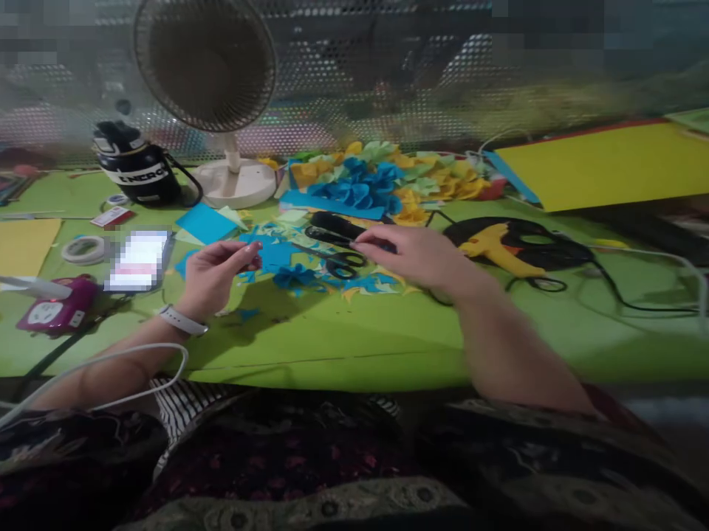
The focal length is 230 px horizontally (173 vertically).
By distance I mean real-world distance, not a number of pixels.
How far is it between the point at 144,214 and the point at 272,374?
460mm

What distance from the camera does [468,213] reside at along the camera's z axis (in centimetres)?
54.8

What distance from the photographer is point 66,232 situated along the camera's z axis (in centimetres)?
28.9

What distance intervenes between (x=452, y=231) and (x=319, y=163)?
324mm

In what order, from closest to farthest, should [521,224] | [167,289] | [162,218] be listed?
[167,289], [162,218], [521,224]

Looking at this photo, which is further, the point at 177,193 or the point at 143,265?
the point at 177,193

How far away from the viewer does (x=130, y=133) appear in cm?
27.8

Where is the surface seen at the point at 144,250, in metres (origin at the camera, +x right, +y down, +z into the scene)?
(-0.348, -0.036, 0.304)

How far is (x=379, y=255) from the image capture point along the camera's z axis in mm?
278

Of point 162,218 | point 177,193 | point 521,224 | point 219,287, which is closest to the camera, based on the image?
point 219,287

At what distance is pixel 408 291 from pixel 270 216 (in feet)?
0.99

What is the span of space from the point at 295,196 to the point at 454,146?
42.4cm

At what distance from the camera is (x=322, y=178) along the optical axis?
0.49 metres

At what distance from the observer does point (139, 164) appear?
0.31 meters

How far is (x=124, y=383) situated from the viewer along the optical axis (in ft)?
0.56

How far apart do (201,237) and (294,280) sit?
0.21m

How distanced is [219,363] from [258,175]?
1.533ft

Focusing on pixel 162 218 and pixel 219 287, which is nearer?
pixel 219 287

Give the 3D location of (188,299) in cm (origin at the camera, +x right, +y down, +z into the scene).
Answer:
(-17.1, 4.9, 20.4)

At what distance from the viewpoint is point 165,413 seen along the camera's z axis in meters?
0.34

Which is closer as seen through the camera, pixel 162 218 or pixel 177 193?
pixel 162 218

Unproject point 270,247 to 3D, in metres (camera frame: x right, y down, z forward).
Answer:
(-0.142, -0.042, 0.380)

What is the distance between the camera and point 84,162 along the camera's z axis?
1.270 ft
